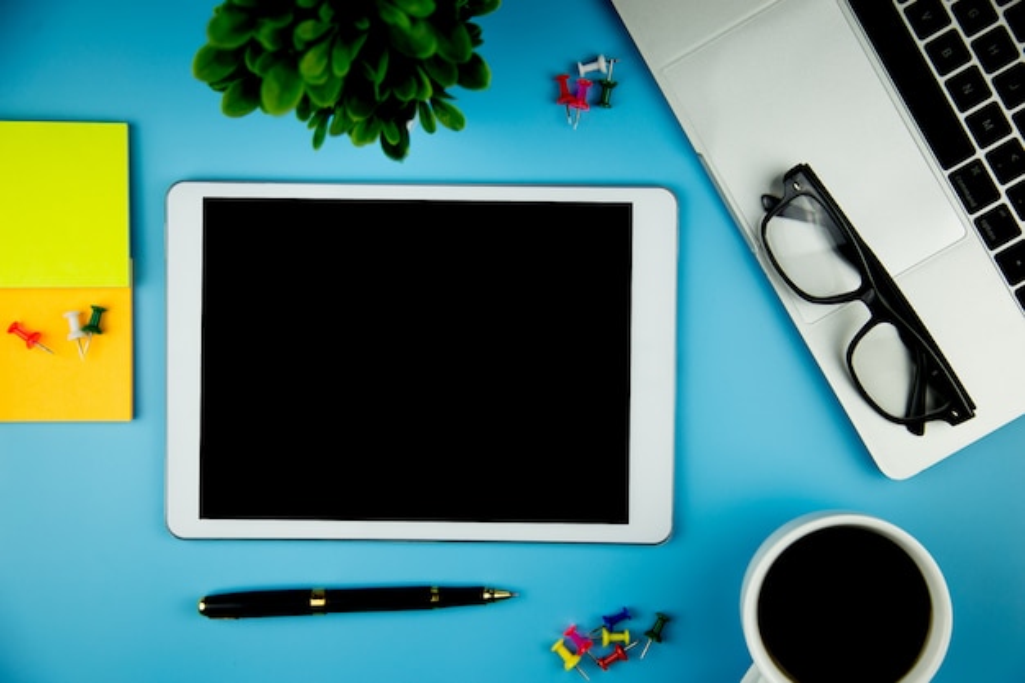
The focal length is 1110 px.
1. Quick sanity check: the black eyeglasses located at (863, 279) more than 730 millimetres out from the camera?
No.
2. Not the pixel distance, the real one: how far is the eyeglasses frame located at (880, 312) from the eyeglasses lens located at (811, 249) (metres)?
About 0.043 metres.
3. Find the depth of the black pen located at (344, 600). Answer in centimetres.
About 54.3 centimetres.
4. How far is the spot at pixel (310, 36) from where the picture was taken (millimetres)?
About 414 millimetres.
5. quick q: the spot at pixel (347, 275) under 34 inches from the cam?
Yes.
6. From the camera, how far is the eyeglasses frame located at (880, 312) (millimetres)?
About 519 millimetres.
